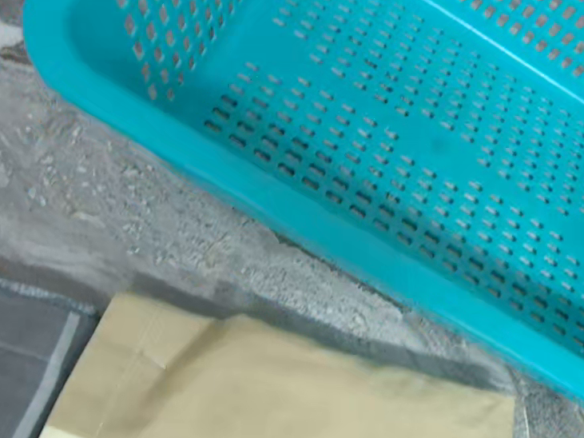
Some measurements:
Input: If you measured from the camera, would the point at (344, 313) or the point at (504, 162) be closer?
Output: the point at (344, 313)
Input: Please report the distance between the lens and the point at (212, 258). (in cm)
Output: 27.9 centimeters
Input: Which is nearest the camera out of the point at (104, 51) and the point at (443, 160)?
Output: the point at (104, 51)
